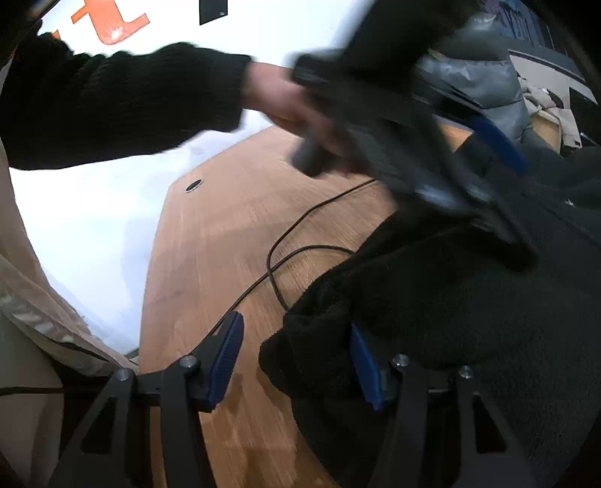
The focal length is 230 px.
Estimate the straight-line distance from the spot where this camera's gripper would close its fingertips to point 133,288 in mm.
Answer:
1206

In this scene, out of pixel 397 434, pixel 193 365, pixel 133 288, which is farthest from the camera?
pixel 133 288

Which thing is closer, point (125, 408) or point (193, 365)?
point (125, 408)

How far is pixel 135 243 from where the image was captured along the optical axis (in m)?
0.86

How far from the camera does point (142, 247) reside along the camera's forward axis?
881 mm

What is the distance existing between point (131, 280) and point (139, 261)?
0.14 metres

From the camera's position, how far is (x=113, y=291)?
0.95 metres

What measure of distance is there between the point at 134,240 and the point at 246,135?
0.66 m

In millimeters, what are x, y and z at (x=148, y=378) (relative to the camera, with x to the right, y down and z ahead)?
(-54, 46, 65)

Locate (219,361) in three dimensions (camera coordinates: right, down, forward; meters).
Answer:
(-0.029, 0.041, 0.079)

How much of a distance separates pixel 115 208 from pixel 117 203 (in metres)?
0.03

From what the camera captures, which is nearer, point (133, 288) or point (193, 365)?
point (193, 365)

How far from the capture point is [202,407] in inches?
2.38

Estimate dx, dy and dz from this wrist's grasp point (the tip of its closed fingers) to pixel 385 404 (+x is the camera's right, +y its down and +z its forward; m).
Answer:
(0.028, 0.012, -0.070)

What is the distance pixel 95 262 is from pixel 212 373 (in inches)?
47.84

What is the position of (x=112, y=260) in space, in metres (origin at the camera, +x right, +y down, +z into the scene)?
(-0.876, 0.029, 0.865)

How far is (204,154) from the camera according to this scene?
747 millimetres

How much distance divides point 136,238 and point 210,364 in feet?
3.37

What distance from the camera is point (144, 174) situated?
0.71 metres

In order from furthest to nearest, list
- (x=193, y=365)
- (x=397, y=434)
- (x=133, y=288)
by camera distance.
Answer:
(x=133, y=288) → (x=193, y=365) → (x=397, y=434)

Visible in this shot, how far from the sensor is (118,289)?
37.67 inches

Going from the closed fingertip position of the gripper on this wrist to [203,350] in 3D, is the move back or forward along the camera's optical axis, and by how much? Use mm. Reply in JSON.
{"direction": "back", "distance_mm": 46}

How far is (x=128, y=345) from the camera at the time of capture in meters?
1.16

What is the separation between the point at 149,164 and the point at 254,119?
0.43m

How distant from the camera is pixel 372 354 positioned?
0.08 metres

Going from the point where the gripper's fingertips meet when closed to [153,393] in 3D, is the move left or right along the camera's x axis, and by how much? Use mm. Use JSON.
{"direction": "left", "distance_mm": 49}
